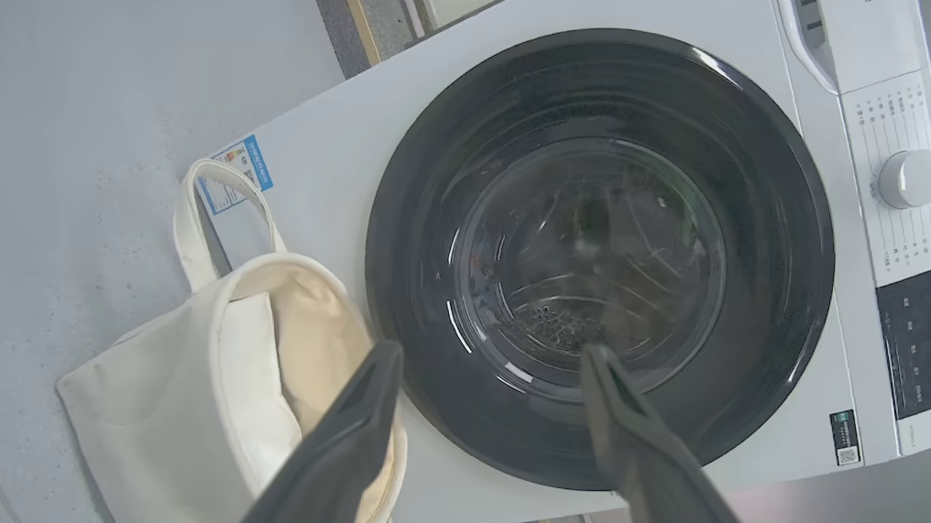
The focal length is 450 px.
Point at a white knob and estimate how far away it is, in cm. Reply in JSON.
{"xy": [912, 177], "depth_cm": 40.6}
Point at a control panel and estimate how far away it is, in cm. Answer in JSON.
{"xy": [921, 354], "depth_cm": 45.9}
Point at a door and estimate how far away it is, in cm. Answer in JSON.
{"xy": [773, 262], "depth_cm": 43.0}
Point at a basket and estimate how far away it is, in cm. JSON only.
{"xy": [160, 427], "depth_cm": 36.9}
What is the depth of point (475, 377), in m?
0.535
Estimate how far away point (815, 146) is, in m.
0.425
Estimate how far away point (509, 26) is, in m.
0.456
